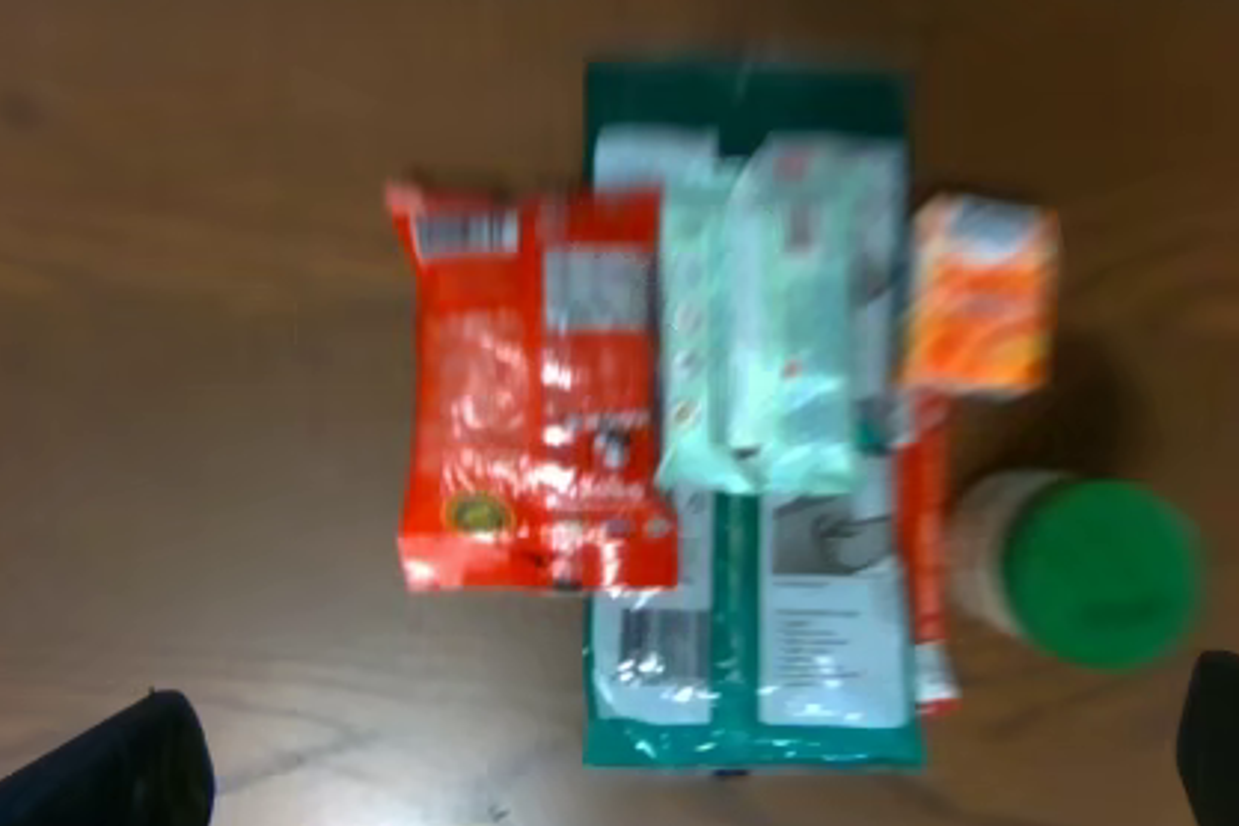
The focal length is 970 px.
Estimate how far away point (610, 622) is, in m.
0.396
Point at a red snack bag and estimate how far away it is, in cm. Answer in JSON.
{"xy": [536, 512], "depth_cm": 38.4}
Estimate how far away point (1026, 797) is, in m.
0.417
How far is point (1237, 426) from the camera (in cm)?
43.0
